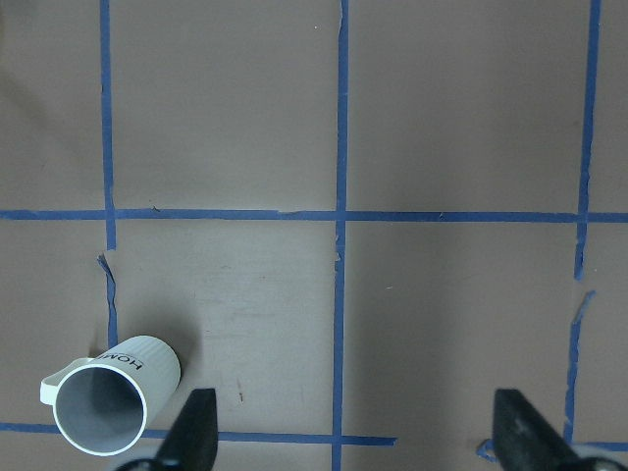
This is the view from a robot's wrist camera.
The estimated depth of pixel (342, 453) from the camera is four hundred eighty-six millimetres.
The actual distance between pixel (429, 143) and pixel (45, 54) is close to four hundred millimetres.
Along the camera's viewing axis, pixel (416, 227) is four hundred sixty-one millimetres out.
